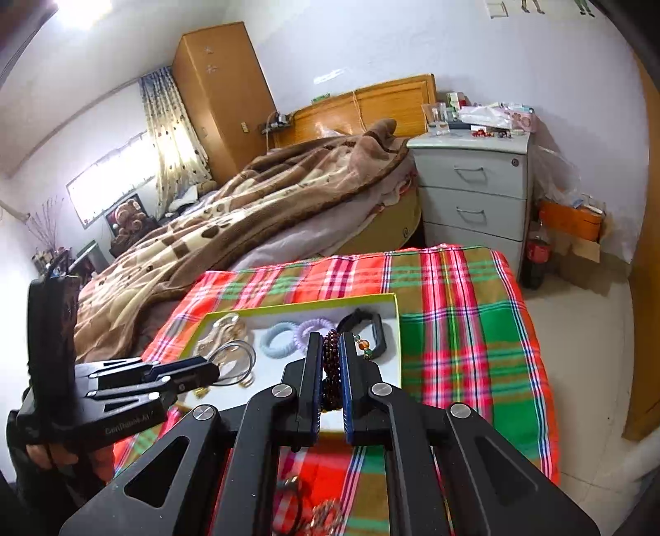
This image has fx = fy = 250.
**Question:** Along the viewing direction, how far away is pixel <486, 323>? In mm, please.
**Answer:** Its depth is about 230mm.

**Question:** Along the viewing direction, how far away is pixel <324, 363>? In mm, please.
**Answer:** Its depth is about 108mm.

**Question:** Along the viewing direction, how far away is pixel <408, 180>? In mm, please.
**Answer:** Its depth is about 845mm.

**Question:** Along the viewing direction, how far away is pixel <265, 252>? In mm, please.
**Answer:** Its depth is about 616mm.

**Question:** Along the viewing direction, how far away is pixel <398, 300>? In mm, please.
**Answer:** Its depth is about 303mm.

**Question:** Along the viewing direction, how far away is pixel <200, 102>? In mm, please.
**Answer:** Its depth is about 1586mm.

